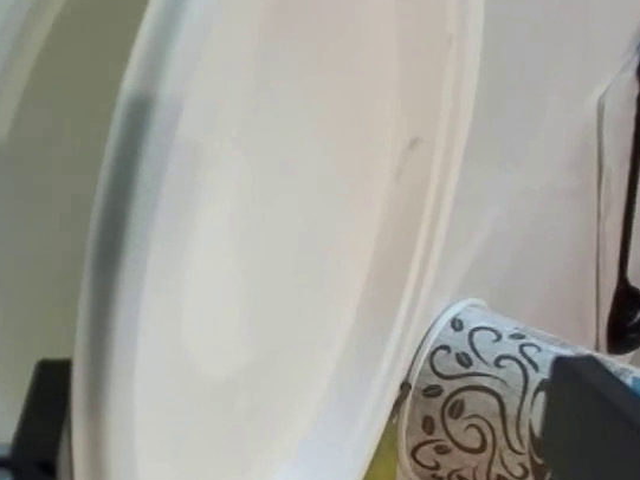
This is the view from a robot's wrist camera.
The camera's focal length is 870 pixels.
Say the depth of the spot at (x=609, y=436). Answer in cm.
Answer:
14.7 cm
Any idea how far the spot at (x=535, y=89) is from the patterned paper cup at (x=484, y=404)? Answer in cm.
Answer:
14.8 cm
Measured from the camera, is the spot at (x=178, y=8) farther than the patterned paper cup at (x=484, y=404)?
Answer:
no
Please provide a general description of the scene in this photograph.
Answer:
A large, pale, smooth object with a rounded rim fills much of the view. A cup with dark decoration lies at the lower right, and part of a black utensil-like object is visible at the right edge. Dark shapes, probably parts of the gripper, appear in the lower corners.
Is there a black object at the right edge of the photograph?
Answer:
Yes, a slender black object with a wider lower end is visible at the right edge.
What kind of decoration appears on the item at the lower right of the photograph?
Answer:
It bears dark swirling lines and small bean-like or leaf-like shapes on a light background.
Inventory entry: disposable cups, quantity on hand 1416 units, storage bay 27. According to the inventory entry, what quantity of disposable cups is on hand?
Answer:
1416 units
